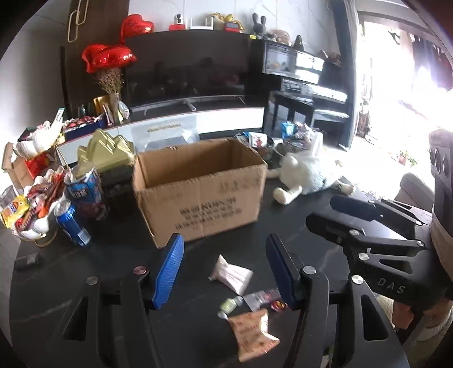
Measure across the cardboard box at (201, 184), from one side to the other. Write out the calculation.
Real size ≈ 20.3 cm
Edges: (191, 144), (214, 233)
Size in pixels = √((214 - 191)² + (233 - 144)²) = 92 px
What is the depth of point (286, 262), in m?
0.08
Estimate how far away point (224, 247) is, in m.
0.35
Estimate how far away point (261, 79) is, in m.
1.41
